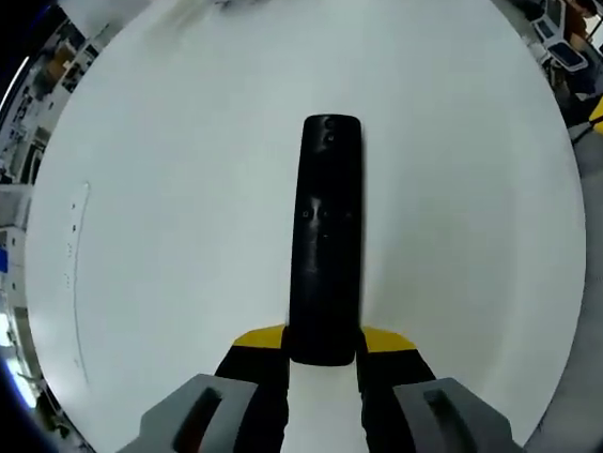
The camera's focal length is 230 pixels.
teleop here, will the long black remote control at (323, 329) fit between the pads at 2.6cm open? Yes or no?
No.
Camera distance of the long black remote control at (323, 329)? Tell me briefly.
10.8cm from the camera.
